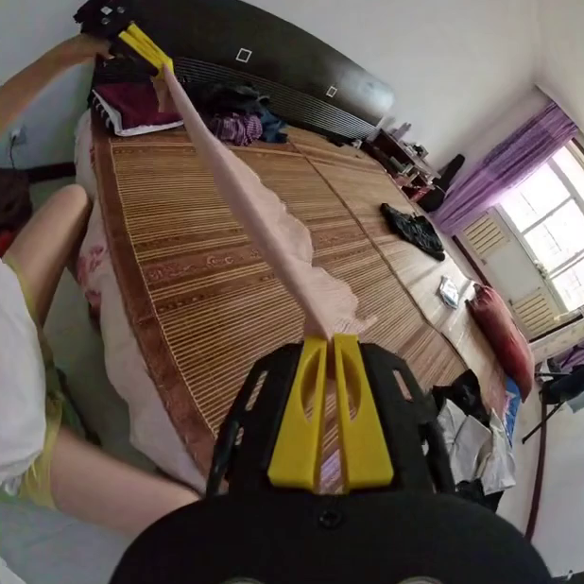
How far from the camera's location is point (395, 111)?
232.1cm

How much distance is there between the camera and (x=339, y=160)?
1.826 m

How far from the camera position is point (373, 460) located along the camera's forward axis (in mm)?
57

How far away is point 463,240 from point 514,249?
3.166ft

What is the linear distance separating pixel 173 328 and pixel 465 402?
41.41 inches

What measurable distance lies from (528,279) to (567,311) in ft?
3.187

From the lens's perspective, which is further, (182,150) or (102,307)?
(182,150)

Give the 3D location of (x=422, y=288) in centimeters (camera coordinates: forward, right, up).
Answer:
(135.9, 72.5, 2.6)

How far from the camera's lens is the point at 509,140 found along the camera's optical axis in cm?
318.0

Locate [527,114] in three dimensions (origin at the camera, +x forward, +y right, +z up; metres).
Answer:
(2.789, 3.858, 3.180)

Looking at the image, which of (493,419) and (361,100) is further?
(361,100)

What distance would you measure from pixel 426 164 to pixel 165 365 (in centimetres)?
340.4

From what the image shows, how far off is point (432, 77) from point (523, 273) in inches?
141.58

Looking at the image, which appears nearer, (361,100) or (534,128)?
(361,100)

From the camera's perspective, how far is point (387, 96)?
2.089 metres

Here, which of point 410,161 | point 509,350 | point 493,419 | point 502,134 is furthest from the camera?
point 502,134

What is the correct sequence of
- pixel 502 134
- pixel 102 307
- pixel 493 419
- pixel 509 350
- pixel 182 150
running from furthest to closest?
pixel 502 134 → pixel 509 350 → pixel 182 150 → pixel 493 419 → pixel 102 307

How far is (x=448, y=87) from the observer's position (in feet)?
7.326

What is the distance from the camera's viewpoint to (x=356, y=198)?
5.106ft

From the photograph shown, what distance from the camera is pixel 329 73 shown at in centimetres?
162.8

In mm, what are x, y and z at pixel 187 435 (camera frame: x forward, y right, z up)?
(515, -239, -306)

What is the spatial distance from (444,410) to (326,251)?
78.5cm

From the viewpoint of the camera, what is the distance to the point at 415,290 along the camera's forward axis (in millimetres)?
1297
